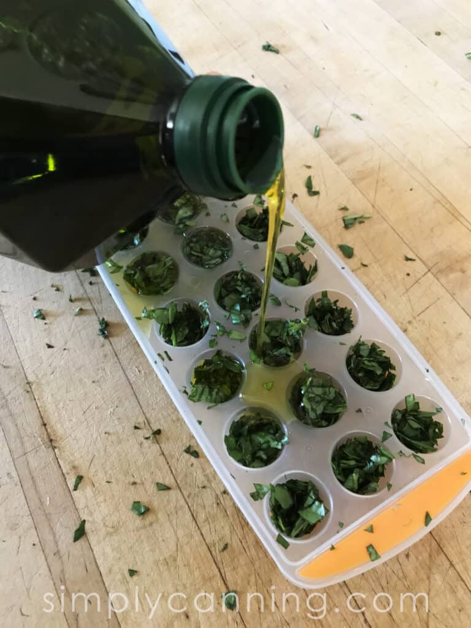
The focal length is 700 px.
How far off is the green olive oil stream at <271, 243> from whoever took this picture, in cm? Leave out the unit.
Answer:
31.4
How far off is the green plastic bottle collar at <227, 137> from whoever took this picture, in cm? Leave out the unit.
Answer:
23.1
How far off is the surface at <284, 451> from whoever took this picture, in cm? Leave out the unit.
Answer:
33.3
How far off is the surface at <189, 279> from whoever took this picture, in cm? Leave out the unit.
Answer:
37.3
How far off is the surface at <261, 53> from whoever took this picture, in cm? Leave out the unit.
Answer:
46.8
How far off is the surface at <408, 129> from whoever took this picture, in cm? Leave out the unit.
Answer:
43.8
